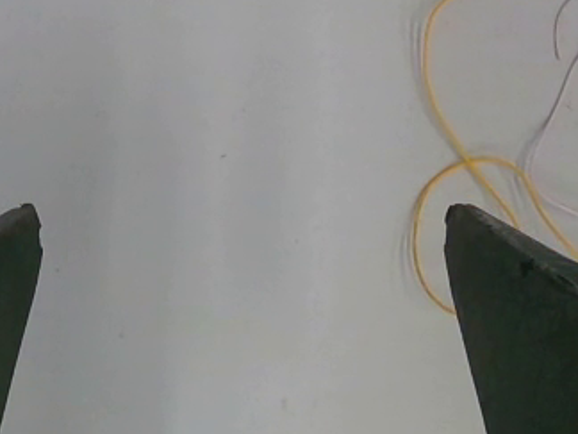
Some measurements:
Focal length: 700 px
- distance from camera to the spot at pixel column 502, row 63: 38 cm
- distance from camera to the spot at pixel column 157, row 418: 34 cm
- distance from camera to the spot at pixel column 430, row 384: 36 cm
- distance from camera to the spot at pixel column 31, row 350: 33 cm
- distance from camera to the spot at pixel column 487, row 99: 37 cm
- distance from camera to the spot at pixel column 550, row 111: 38 cm
